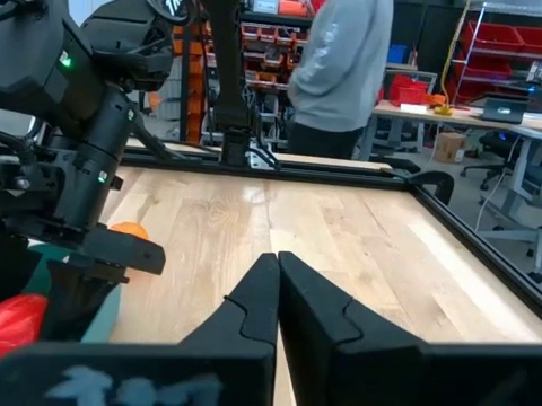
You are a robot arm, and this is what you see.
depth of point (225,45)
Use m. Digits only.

0.565

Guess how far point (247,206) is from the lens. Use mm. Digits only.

601

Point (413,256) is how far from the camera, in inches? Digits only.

20.8

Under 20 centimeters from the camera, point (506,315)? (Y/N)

N

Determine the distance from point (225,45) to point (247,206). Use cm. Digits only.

25.6

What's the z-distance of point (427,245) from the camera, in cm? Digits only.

56.5

